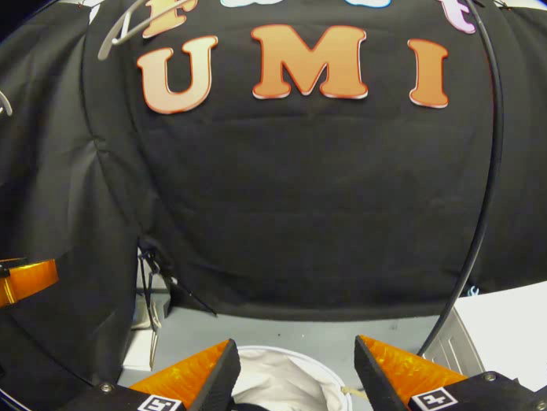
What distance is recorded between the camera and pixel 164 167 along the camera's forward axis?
878mm

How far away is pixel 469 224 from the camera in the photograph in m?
0.76

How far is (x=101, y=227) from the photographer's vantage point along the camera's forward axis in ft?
2.85

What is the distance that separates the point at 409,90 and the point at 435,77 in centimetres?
12.8

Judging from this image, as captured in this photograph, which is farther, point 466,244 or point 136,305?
point 136,305

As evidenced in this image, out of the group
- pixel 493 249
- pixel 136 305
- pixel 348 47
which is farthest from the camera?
pixel 136 305

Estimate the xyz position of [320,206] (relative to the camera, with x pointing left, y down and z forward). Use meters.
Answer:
(-0.156, 0.004, 0.834)

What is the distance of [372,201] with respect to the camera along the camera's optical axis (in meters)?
0.80

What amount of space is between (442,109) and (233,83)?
705 mm

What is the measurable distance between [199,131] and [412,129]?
71.0 cm

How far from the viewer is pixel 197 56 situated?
2.343 ft

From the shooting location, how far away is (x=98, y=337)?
0.81 metres

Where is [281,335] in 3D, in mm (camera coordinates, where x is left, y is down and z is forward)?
(-29, 643, 971)

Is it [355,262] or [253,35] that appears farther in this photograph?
[355,262]

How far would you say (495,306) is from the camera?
0.37m

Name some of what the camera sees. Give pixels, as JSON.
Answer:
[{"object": "laundry hamper", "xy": [288, 381]}]

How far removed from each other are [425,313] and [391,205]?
65.4 centimetres

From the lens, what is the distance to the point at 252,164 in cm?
82.5
